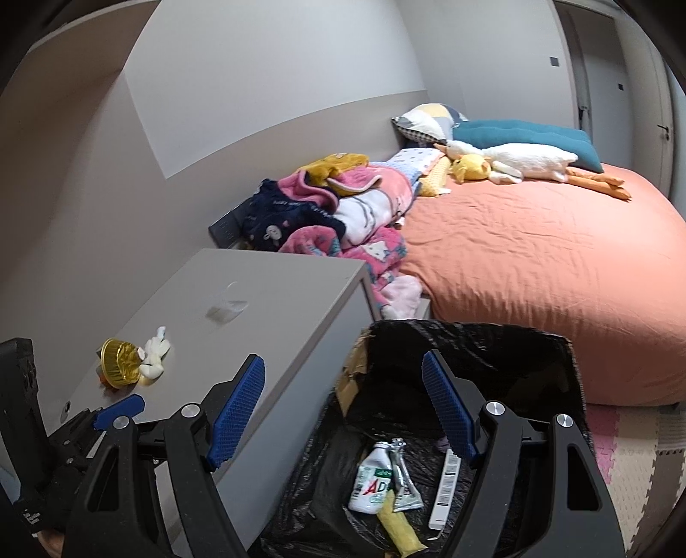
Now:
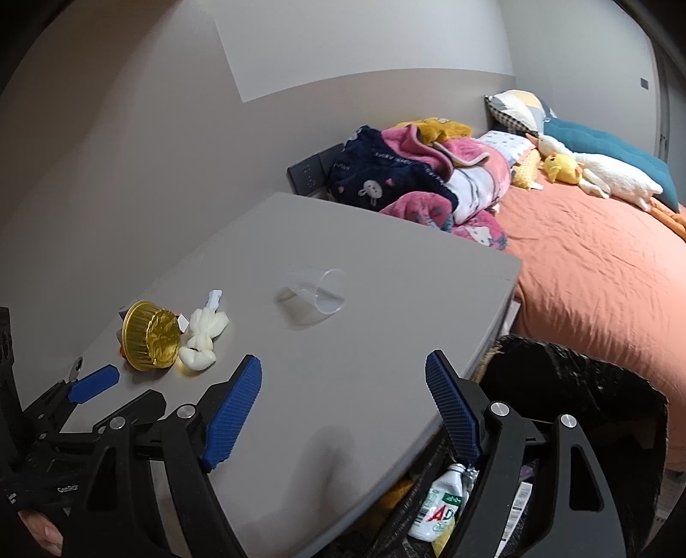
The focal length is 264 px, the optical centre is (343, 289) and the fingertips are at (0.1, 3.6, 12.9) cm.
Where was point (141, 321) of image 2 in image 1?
[113, 349]
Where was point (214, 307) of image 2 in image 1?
[160, 337]
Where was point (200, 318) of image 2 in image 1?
[151, 344]
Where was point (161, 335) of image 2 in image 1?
[127, 360]
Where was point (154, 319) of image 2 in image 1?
[121, 348]
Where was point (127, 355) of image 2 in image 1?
[106, 375]
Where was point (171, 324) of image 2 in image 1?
[133, 352]
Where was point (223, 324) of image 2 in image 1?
[166, 347]
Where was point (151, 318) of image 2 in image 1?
[119, 347]
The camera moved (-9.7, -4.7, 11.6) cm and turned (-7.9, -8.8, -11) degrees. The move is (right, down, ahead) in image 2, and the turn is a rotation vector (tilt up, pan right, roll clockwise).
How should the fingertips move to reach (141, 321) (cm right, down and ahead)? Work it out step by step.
Same point in image 1: (113, 349)
Lens distortion: noticeable, but triangulation still works here
Corrected for the turn = (113, 349) rotated by (7.9, 8.8, 11) degrees = (175, 272)
Shift in y = 272 - 321 = -49 px
Pixels from centre = 272 - 289 = -17 px
Depth = (focal length * move down - pixels from centre * move ahead) / shift = (264 * (-4.7) - (-17) * 11.6) / (-49) = (-1240.8 - (-197.2)) / (-49) = -1043.6 / (-49) = 21.3 cm
Right of the camera ~ -21.0 cm
Down from the camera ~ 3.3 cm
Offset = (right, down, depth) - fingertips = (-21.0, 3.3, 21.3) - (0.1, 3.6, 12.9) = (-21.1, -0.3, 8.4) cm
Between the fingers? no
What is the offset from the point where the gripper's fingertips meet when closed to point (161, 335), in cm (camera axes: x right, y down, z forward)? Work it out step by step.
Same point in image 1: (127, 360)
Lens distortion: noticeable, but triangulation still works here
Corrected for the turn = (127, 360) rotated by (7.9, 8.8, 11) degrees = (185, 284)
Shift in y = 284 - 335 = -51 px
Pixels from centre = 284 - 289 = -5 px
Depth = (focal length * move down - pixels from centre * move ahead) / shift = (264 * (-4.7) - (-5) * 11.6) / (-51) = (-1240.8 - (-58)) / (-51) = -1182.8 / (-51) = 23.2 cm
Right of the camera ~ -19.7 cm
Down from the camera ~ 4.9 cm
Offset = (right, down, depth) - fingertips = (-19.7, 4.9, 23.2) - (0.1, 3.6, 12.9) = (-19.8, 1.3, 10.3) cm
Between the fingers? no
